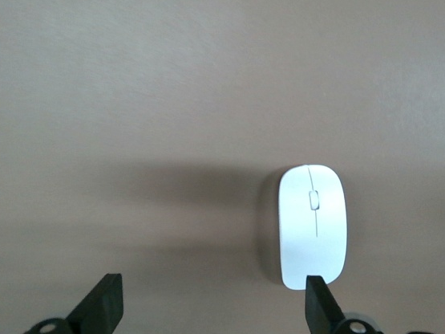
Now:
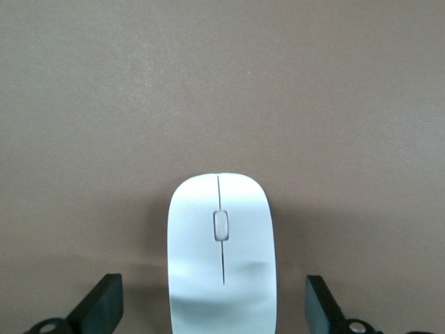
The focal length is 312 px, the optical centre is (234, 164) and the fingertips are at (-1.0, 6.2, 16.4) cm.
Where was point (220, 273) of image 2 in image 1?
[315, 230]
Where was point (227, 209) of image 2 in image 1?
[317, 190]
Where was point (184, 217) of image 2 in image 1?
[290, 196]
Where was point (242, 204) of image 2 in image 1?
[326, 186]
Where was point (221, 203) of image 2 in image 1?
[313, 186]
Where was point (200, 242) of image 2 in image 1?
[301, 211]
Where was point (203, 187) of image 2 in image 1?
[300, 175]
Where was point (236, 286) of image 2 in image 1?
[324, 238]
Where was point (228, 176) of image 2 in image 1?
[316, 167]
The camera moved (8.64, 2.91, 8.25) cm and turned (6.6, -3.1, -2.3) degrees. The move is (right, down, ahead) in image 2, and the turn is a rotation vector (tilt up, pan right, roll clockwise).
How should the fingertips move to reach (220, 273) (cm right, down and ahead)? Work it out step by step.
Match in image 1: (315, 230)
Lens distortion: small
With the camera's turn undone = (315, 230) rotated by (-6.6, 3.1, 2.3) degrees = (333, 274)
Shift in x = 333 − 220 = 113 px
Pixels from centre = 333 − 234 = 99 px
Depth = (focal length × move right − pixels from centre × move ahead) / shift = (312 × 8.64 − 99 × 8.25) / 113 = (2695.68 − 816.75) / 113 = 1878.93 / 113 = 16.6 cm
Right of the camera = (x − centre x) × depth / focal length = (220 − 234) × 16.6 / 312 = -0.7 cm
Down from the camera = (y − centre y) × depth / focal length = (273 − 164) × 16.6 / 312 = 5.8 cm
From the fingertips = (right, down, depth) − fingertips = (-0.7, 5.8, 16.6) − (-1.0, 6.2, 16.4) = (0.3, -0.4, 0.2) cm
Between the fingers? yes
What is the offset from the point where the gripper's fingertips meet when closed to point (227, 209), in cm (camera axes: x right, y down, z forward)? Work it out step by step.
Match in image 1: (317, 190)
Lens distortion: small
With the camera's turn undone = (317, 190) rotated by (-6.6, 3.1, 2.3) degrees = (335, 231)
Shift in x = 335 − 227 = 108 px
Pixels from centre = 335 − 234 = 101 px
Depth = (focal length × move right − pixels from centre × move ahead) / shift = (312 × 8.64 − 101 × 8.25) / 108 = (2695.68 − 833.25) / 108 = 1862.43 / 108 = 17.2 cm
Right of the camera = (x − centre x) × depth / focal length = (227 − 234) × 17.2 / 312 = -0.4 cm
Down from the camera = (y − centre y) × depth / focal length = (209 − 164) × 17.2 / 312 = 2.5 cm
From the fingertips = (right, down, depth) − fingertips = (-0.4, 2.5, 17.2) − (-1.0, 6.2, 16.4) = (0.6, -3.7, 0.8) cm
Between the fingers? no
